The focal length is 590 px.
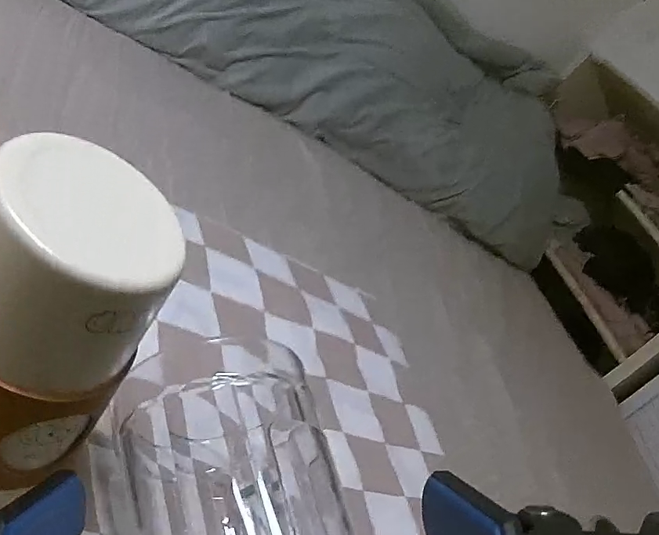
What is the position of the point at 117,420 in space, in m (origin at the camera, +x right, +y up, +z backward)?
(-0.083, -0.060, -0.215)

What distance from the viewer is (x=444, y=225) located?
1.199 metres

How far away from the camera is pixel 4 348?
11.4 cm

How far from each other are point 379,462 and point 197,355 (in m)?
0.128

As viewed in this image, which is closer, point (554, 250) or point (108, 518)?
point (108, 518)

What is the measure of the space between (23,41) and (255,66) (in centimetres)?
41.1

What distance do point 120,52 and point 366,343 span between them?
53.7 centimetres

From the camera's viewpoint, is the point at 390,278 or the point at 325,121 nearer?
the point at 390,278

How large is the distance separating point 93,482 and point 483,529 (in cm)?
14.0

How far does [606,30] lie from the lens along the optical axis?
1516 mm

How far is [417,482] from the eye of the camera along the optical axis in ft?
1.117

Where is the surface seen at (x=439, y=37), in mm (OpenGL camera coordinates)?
(259, 525, -1245)

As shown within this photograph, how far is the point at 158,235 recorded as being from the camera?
139mm

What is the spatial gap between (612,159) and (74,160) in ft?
5.242

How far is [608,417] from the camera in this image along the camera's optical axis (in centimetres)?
112.1

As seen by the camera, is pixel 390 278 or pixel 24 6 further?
pixel 390 278

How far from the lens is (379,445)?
339 millimetres

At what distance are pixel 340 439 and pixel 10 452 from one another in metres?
0.211

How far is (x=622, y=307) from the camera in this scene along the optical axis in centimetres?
140.4

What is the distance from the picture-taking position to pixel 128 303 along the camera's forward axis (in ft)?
0.399

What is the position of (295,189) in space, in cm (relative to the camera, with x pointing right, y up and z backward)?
(-4.3, 10.4, -77.4)

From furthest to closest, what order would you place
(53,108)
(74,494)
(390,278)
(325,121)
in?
(325,121), (390,278), (53,108), (74,494)

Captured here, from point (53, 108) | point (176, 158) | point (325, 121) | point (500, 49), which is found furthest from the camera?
point (500, 49)
